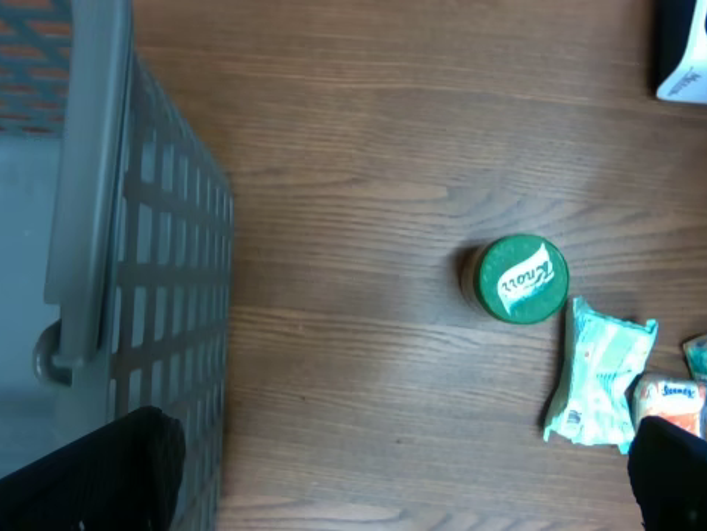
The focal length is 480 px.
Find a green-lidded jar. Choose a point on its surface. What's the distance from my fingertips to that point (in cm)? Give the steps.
Where the fingertips would meet: at (395, 436), depth: about 9.5 cm
Green-lidded jar: at (514, 273), depth: about 33.6 cm
Ahead = object depth - fingertip depth = 33.6 - 9.5 = 24.1 cm
Right of the fingertips: about 8.1 cm
Down from the fingertips: about -2.9 cm
Distance = sqrt(ahead^2 + right^2 + down^2) = sqrt(24.1^2 + 8.1^2 + (-2.9)^2) = 25.6 cm
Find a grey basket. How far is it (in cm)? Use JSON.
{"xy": [80, 198], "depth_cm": 14.9}
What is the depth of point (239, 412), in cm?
41.4
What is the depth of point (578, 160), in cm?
43.2
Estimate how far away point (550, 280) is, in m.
0.34
